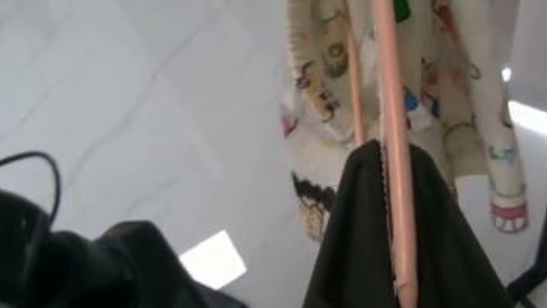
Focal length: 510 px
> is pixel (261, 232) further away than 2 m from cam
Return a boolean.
False
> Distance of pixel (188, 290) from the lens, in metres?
Approximately 0.5 m
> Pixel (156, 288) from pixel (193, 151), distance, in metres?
Approximately 1.1 m
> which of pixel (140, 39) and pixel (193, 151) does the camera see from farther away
Pixel (140, 39)
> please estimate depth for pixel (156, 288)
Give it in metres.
Approximately 0.5 m
